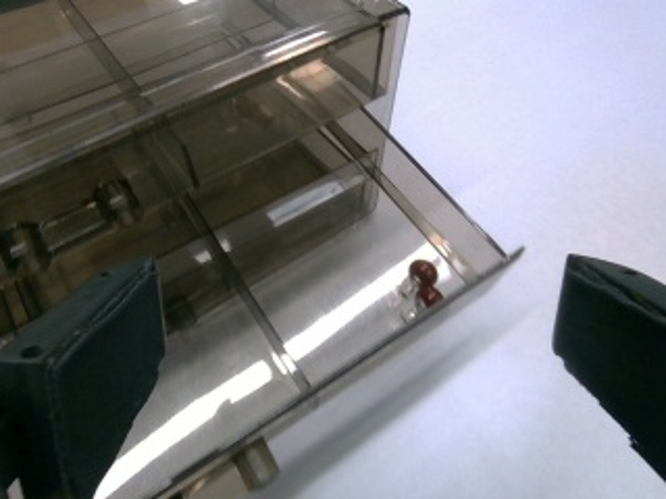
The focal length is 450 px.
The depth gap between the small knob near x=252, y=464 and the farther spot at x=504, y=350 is 0.08 m.
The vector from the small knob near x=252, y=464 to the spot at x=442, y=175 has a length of 0.18 m.
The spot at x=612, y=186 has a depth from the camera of 0.25 m.
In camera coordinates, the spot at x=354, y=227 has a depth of 0.22 m.
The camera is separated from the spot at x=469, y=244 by 0.16 m.
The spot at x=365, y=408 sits 0.18 m from the camera.
